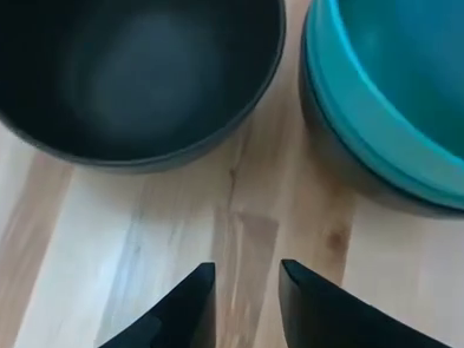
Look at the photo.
end effector tip to the single black bowl at (124, 72) distance:
180 millimeters
